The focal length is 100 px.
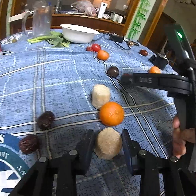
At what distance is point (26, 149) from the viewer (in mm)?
85

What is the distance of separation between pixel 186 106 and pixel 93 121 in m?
0.129

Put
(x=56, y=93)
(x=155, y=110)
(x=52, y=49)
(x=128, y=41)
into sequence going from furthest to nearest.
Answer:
(x=128, y=41) > (x=52, y=49) > (x=155, y=110) > (x=56, y=93)

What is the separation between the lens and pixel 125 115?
0.161 metres

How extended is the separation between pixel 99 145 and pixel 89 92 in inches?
3.92

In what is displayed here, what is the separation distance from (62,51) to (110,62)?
138 mm

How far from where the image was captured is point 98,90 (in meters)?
0.144

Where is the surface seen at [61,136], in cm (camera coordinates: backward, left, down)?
(-11.6, 4.7, 4.7)

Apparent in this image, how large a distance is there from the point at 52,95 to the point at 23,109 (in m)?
0.054

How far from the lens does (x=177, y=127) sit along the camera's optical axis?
113 millimetres

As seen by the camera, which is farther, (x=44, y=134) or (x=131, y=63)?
(x=131, y=63)

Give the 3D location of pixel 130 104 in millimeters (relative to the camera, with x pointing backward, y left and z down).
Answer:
(-182, -60, 11)

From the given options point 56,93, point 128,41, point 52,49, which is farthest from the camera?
point 128,41

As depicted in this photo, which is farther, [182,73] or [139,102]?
[139,102]

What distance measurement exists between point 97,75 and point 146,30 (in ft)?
3.397

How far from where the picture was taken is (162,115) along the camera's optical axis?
17.6 cm

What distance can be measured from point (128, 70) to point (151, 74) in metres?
0.171

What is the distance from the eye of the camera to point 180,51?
8.7 cm

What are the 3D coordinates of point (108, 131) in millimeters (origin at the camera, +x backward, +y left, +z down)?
(-110, -11, 37)

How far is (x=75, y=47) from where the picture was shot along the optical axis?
0.981 ft

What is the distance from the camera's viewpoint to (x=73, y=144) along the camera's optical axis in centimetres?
11.3

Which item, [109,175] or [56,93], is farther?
[56,93]

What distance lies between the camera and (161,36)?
3.162 m
